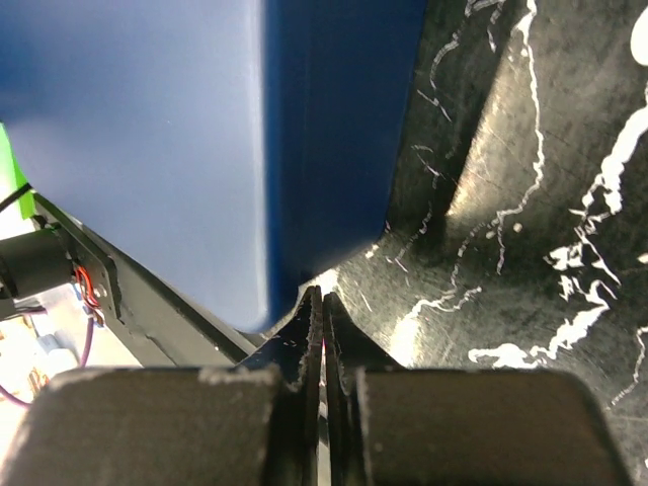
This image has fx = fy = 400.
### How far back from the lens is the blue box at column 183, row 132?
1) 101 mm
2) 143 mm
1)

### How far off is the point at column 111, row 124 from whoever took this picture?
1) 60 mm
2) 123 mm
2)

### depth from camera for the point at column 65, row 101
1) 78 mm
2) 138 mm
2)

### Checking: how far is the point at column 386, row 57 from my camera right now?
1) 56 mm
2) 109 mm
2)

